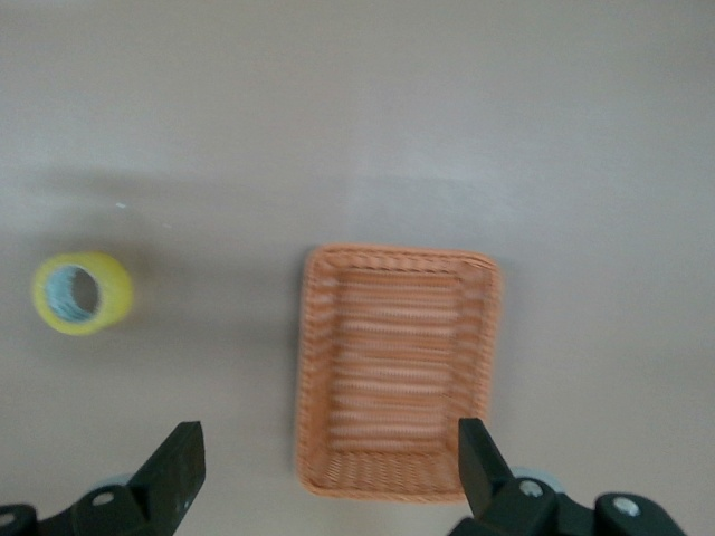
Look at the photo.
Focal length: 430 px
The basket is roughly 24.6 centimetres across.
